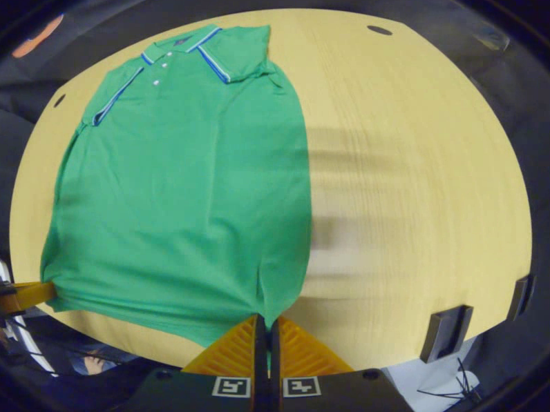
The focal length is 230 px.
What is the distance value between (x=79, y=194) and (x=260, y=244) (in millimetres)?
278

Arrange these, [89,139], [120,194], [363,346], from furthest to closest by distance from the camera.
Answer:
1. [89,139]
2. [120,194]
3. [363,346]

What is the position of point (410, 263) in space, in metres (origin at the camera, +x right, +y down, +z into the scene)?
(0.131, 0.059, 0.177)

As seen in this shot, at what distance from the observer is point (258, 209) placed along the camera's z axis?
0.201m

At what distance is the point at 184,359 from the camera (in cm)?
17.3

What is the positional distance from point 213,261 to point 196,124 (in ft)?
0.572

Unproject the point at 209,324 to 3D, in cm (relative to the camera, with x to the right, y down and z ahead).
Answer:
(-6.2, 12.8, 17.6)

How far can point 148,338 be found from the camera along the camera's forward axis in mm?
182

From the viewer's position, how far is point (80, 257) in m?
0.202

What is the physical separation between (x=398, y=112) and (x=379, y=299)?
237 mm

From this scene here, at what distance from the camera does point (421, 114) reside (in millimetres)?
213

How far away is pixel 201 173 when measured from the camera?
0.214 meters

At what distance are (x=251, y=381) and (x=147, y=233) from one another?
0.198m

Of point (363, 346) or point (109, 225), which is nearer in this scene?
point (363, 346)

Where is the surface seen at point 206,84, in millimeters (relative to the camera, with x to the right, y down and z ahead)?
(-88, -190, 248)

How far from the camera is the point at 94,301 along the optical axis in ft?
0.617

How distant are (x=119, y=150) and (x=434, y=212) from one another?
0.383m

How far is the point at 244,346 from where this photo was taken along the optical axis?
0.311ft

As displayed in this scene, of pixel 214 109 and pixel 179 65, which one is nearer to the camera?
pixel 214 109

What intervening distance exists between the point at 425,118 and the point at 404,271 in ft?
0.699

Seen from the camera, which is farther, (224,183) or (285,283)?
(224,183)

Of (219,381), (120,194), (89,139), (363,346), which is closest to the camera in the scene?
(219,381)

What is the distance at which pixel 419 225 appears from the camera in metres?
0.184
